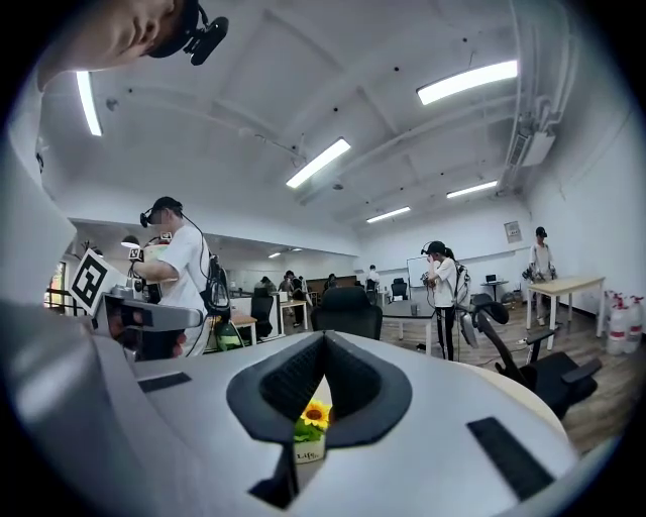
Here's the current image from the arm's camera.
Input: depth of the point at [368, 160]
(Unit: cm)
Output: 278 cm
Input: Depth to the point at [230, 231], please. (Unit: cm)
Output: 281 cm
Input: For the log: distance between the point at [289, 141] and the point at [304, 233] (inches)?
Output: 93 in
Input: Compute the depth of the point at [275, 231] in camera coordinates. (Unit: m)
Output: 3.58 m
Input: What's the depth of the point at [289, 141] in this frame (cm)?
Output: 242 cm
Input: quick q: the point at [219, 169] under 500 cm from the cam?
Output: yes
